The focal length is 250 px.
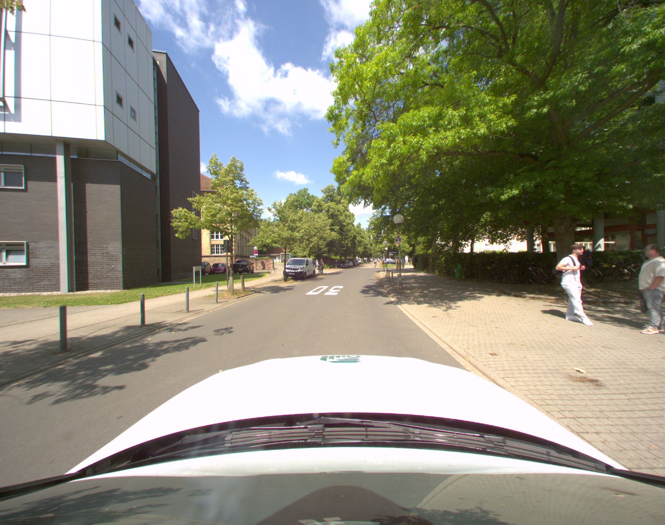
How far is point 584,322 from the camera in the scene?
5433mm

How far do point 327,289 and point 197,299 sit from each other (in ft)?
20.0

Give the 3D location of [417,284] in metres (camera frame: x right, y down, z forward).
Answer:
(4.46, 1.32, 13.88)

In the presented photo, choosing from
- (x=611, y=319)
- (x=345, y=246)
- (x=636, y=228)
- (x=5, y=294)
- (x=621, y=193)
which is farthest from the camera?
(x=345, y=246)

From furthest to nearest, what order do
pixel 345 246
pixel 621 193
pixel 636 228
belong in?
pixel 345 246, pixel 636 228, pixel 621 193

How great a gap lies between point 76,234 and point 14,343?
11.6m

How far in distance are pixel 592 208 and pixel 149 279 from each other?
75.5 ft

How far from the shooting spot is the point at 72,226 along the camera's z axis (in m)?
12.9

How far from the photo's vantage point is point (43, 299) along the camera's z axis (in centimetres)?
1008

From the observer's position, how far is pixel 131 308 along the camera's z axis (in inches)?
331

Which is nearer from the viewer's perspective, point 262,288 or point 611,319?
point 611,319

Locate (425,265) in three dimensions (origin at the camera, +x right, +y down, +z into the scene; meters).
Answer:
(10.25, 0.53, 28.76)

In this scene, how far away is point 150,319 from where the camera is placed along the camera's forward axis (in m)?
6.73

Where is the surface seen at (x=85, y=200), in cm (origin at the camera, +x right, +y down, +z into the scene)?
(-1330, -316, 1317)

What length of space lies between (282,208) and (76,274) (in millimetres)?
12176

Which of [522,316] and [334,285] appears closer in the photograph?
[522,316]

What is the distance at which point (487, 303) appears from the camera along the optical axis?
26.1ft

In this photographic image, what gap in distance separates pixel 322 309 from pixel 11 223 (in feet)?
55.7

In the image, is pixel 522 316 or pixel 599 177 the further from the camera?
pixel 599 177

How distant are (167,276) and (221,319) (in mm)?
16294

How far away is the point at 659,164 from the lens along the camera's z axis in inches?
260

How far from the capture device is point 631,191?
8.10 m

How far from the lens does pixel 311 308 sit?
26.2 feet
